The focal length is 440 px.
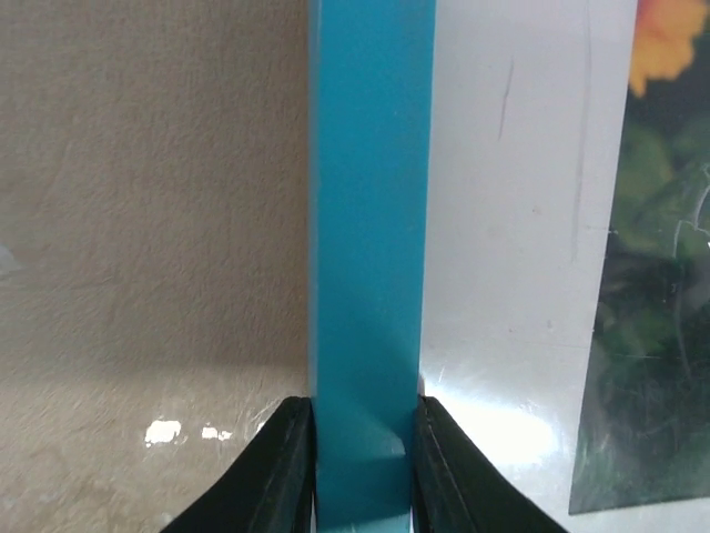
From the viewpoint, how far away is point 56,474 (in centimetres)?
11.0

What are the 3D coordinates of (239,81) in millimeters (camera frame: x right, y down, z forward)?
(-27, -43, 99)

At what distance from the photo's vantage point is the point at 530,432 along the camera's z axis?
0.127m

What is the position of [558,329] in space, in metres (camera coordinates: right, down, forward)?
(0.057, 0.017, 0.123)

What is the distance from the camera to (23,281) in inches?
3.92

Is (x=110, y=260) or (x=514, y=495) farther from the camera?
(x=110, y=260)

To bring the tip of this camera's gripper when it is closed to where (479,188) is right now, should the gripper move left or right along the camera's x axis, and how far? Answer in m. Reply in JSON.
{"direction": "right", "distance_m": 0.031}

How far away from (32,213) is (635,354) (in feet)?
0.537

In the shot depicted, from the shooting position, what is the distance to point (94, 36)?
93 millimetres

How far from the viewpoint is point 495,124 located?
111 millimetres

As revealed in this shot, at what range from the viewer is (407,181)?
2.95 inches

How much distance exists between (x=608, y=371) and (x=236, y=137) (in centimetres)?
12.2

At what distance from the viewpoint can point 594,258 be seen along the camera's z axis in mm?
121

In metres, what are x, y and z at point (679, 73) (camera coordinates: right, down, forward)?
(0.087, -0.052, 0.116)

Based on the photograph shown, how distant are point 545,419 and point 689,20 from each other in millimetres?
115

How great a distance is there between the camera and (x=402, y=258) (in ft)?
0.252

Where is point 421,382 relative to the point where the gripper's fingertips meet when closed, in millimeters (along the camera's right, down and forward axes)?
(16, -3, 22)

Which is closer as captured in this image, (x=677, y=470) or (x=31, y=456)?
(x=31, y=456)

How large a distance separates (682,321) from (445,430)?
101mm

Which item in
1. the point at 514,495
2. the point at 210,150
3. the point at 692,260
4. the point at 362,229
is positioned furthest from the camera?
the point at 692,260

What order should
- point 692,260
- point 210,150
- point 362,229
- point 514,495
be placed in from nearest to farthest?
point 514,495
point 362,229
point 210,150
point 692,260

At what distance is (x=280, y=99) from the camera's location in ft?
0.333

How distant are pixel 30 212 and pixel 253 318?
0.182 ft

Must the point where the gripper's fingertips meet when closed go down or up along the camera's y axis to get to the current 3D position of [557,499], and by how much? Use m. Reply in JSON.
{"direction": "down", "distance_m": 0.037}

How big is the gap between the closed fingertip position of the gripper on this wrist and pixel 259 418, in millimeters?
35

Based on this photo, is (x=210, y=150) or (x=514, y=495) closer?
(x=514, y=495)

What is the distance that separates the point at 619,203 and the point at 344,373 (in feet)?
0.306
